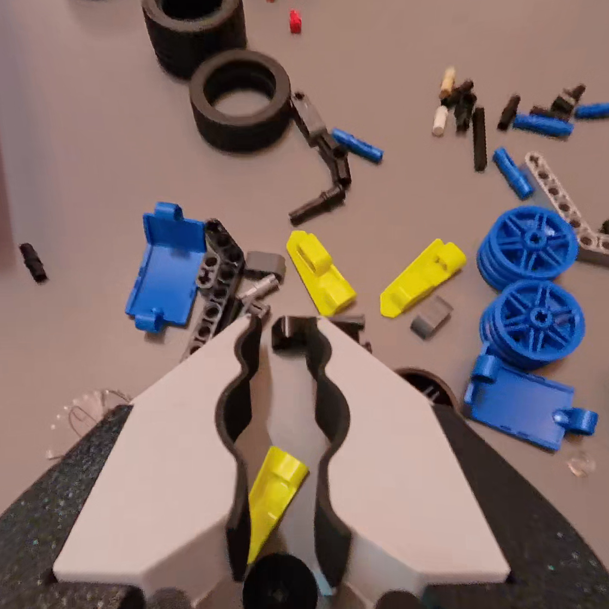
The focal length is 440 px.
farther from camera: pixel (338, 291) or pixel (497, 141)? pixel (497, 141)
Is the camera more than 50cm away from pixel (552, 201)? no
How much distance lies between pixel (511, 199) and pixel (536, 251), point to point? 3.7cm
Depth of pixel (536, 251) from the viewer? 16.7cm
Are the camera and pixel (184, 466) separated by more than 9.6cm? no
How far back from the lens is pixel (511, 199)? 19.5cm
